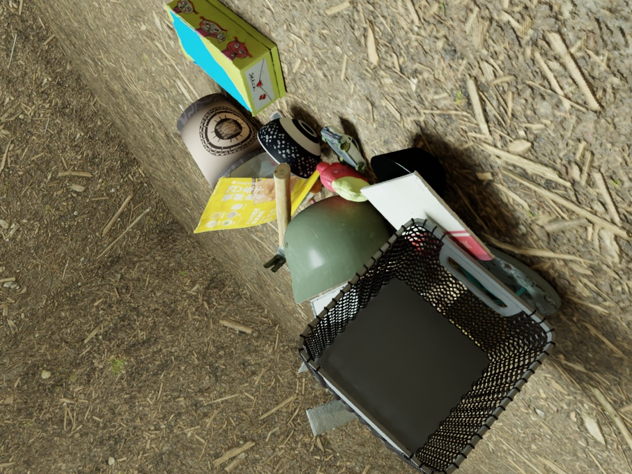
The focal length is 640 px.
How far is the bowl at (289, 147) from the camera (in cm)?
112.2
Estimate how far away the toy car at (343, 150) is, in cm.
102.9
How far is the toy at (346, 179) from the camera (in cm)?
108.0
